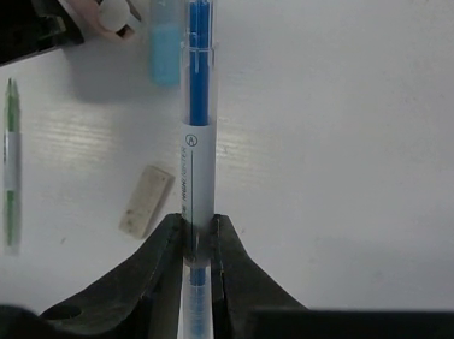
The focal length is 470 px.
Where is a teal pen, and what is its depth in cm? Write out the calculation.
Location: (10, 99)
Edges: (12, 79), (12, 253)
Span in the image = 253 - 79 = 174 px
Physical span: about 14.3 cm
Depth = focal length * physical span / span in the image = 470 * 14.3 / 174 = 38.6 cm
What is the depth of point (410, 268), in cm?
32.8
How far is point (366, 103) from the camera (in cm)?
33.8
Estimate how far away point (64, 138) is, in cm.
38.1
